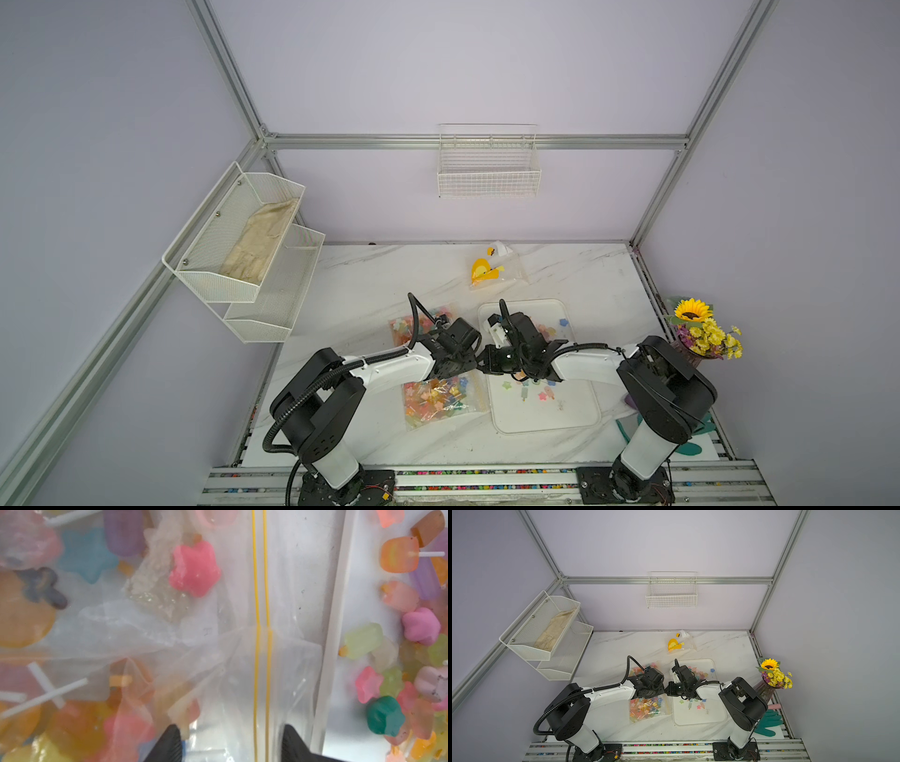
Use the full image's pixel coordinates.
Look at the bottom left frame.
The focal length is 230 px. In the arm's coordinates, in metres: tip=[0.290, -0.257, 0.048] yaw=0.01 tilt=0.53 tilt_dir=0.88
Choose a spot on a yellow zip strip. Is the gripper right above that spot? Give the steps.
Yellow zip strip: pixel (256, 689)
Where the gripper would land: (216, 707)
Error right in the picture ≈ 0.023 m
Error up in the picture ≈ 0.006 m
Picture right, in the arm's axes = (cos(yaw), sin(yaw)) = (cos(0.01), sin(0.01)) = (1.000, 0.010)
Picture up, in the arm's axes = (-sin(yaw), cos(yaw)) = (-0.010, 1.000)
Move = error right * picture right + error up * picture up = 0.023 * (1.000, 0.010) + 0.006 * (-0.010, 1.000) = (0.023, 0.006) m
Target = tip + move = (0.290, -0.257) + (0.023, 0.006) = (0.313, -0.251) m
Length of the move = sqrt(0.023^2 + 0.006^2) = 0.024 m
Lined up (within 0.02 m)? 0.024 >= 0.02, so no
